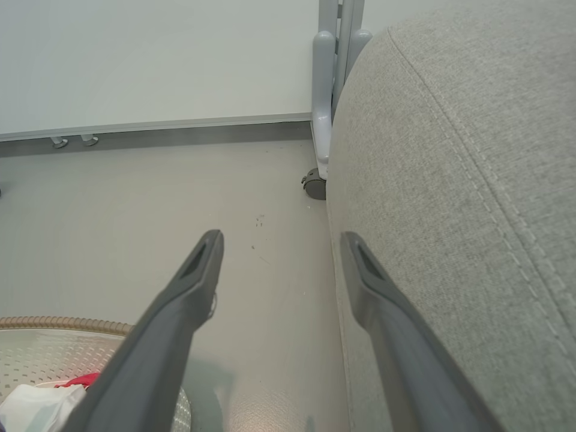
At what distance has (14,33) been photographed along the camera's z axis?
50.3 centimetres

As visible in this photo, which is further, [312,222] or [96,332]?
[312,222]

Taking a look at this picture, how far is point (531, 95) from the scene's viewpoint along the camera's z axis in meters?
0.15

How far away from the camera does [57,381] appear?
34.3 cm

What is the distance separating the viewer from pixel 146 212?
58.2 centimetres

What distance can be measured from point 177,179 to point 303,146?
301 millimetres

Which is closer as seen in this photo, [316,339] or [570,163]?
[570,163]

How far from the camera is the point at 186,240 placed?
0.53 meters

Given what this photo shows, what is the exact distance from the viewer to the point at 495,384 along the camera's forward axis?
10.5 cm

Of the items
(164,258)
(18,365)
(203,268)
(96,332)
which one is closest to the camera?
(203,268)

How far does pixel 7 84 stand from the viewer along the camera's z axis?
572 mm

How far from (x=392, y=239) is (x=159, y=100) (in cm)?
61.9

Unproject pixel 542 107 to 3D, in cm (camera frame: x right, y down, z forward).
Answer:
(12.4, -5.3, 14.6)

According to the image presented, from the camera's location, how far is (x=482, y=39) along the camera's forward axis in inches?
7.93

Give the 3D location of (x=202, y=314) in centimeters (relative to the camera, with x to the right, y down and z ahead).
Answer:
(-2.5, 2.9, 8.5)

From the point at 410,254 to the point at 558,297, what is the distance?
0.06 metres

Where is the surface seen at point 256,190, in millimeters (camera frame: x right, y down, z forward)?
(-66, -52, 608)

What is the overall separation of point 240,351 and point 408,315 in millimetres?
380

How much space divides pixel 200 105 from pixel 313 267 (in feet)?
1.41

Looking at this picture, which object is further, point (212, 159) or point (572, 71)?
point (212, 159)

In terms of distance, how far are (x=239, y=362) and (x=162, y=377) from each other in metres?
0.37

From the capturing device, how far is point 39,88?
1.915 feet

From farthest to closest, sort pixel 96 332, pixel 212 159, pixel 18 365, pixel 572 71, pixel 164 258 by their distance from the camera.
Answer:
pixel 212 159 → pixel 164 258 → pixel 18 365 → pixel 96 332 → pixel 572 71
